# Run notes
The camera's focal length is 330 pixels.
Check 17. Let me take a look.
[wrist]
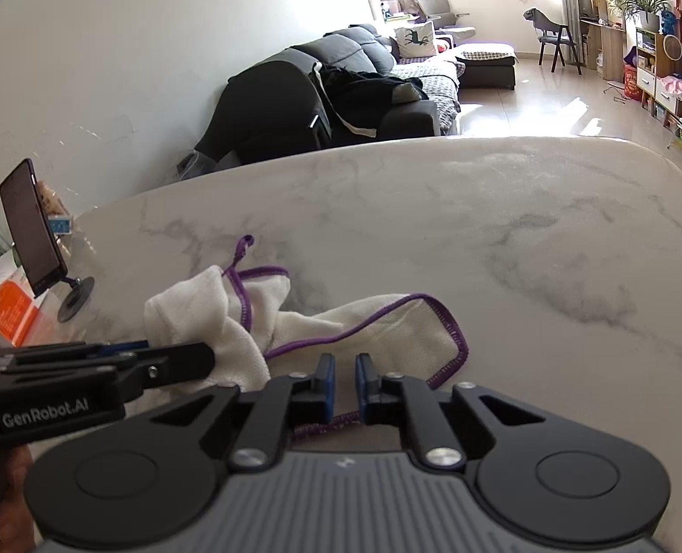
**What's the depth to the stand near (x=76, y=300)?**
34.2 cm

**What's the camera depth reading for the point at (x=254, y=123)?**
100.4 cm

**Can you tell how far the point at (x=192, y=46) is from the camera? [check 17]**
96.3 cm

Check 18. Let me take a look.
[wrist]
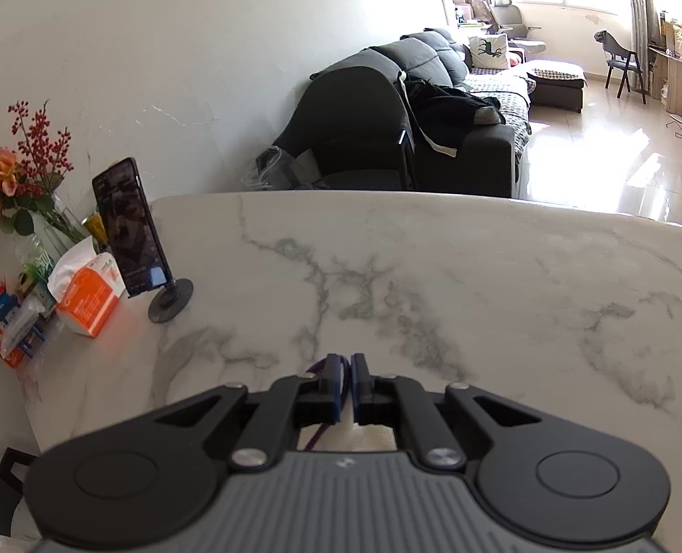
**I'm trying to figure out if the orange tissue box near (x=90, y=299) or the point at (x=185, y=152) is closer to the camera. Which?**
the orange tissue box near (x=90, y=299)

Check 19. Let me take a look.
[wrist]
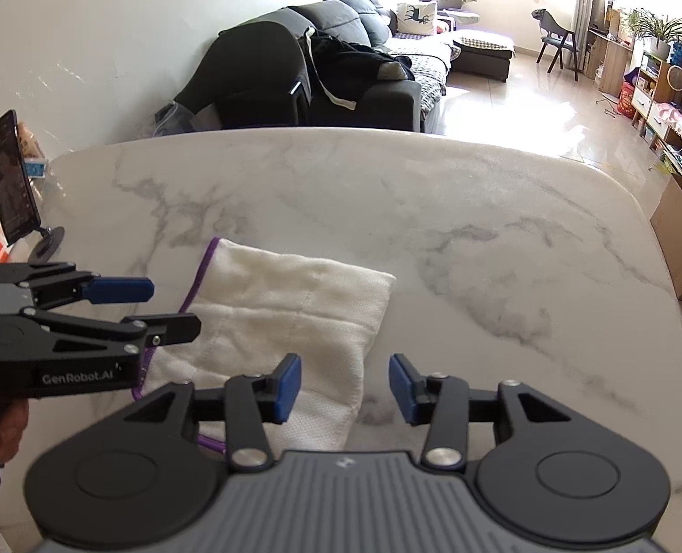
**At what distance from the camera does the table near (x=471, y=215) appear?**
26.3 cm

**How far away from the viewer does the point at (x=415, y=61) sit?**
163.0 cm

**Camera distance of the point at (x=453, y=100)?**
207.7 cm

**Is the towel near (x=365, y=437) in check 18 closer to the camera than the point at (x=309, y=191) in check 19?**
yes

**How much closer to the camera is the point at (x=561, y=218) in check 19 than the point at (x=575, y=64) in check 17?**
236.7 cm

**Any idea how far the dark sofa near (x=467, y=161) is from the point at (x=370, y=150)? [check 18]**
33.3 cm

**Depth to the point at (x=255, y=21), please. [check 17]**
126.2 cm

